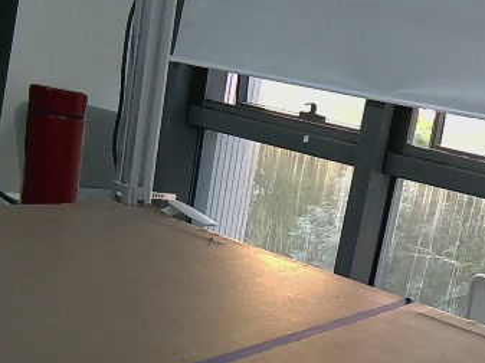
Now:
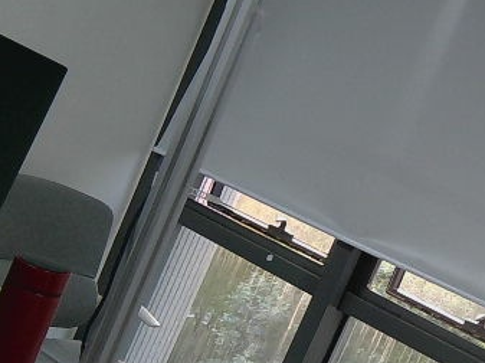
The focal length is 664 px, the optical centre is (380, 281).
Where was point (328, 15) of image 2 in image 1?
out of view
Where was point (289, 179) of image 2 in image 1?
[306, 52]
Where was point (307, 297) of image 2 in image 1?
[350, 170]
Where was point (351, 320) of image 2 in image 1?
[399, 182]
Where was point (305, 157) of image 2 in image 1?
[317, 25]
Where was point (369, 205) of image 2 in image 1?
[390, 56]
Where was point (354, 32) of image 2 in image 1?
out of view
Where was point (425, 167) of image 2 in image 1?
[438, 1]
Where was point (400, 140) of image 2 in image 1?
out of view
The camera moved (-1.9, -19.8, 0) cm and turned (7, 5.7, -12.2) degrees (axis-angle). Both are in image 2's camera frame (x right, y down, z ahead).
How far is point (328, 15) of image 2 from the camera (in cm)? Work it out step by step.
In image 1: out of view, so can't triangulate
Depth by eye: about 225.4 cm
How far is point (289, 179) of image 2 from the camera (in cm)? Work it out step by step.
In image 1: (306, 52)
Lens distortion: small
Without the rotation = (306, 52) rotated by (-7, -5.7, 12.2) degrees = (283, 120)
Parallax in y = 120 - 179 = -59 px
Pixels from centre = 120 - 281 = -161 px
Depth = (focal length * move down - pixels from centre * move ahead) / parallax = (664 * (-19.8) - (-161) * 0) / (-59) = (-13147.2 - 0) / (-59) = -13147.2 / (-59) = 222.8 cm
